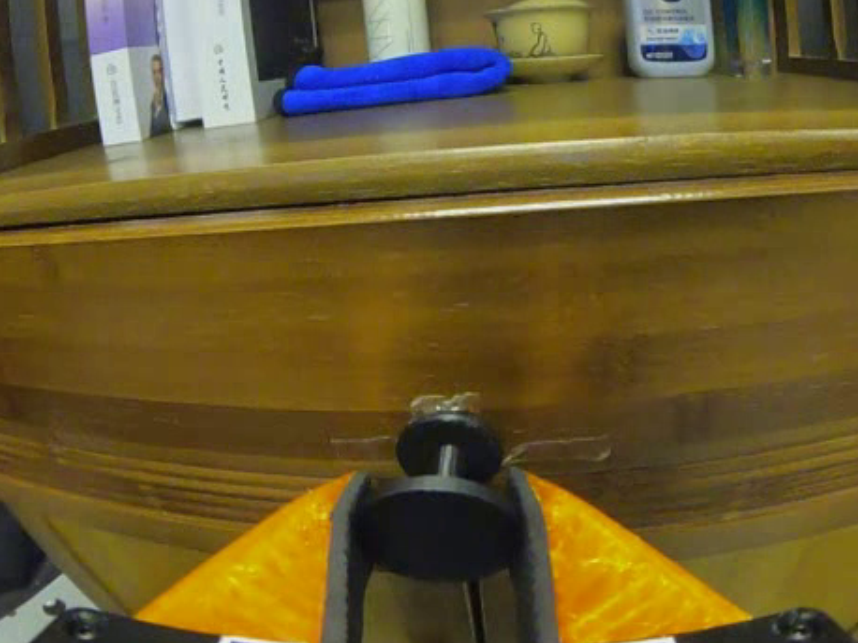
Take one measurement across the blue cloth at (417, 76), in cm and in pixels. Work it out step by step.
Physical size ≈ 13.6 cm
Edges: (280, 94), (511, 65)
Size in pixels = √((511 − 280)² + (94 − 65)²) = 233 px
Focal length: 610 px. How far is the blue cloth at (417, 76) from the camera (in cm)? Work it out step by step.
Depth = focal length × physical size ÷ size in pixels = 610 × 13.6 ÷ 233 = 35.6 cm
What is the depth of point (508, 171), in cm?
16.2
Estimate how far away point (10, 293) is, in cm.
17.3
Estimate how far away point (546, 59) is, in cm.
39.1
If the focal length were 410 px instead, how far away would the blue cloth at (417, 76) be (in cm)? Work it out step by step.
Depth = focal length × physical size ÷ size in pixels = 410 × 13.6 ÷ 233 = 23.9 cm
